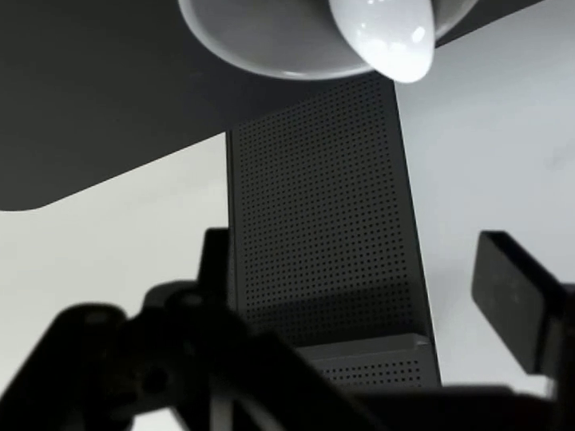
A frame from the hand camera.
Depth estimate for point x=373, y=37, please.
16.5 cm
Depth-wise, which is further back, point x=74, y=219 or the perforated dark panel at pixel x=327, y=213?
point x=74, y=219
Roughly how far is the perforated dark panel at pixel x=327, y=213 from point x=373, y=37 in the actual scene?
72.6 cm
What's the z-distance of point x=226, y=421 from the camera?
10.1 cm
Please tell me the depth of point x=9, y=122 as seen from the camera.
45.8 cm
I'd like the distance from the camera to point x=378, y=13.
16.1 cm
